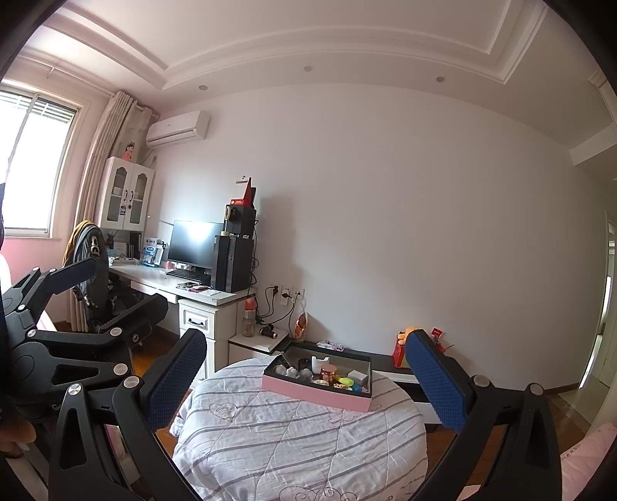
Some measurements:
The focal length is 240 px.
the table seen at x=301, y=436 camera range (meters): 0.394
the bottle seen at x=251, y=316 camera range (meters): 1.530
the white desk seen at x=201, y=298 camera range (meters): 1.318
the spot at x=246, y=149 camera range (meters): 1.860
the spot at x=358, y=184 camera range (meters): 1.646
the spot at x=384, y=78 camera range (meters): 1.445
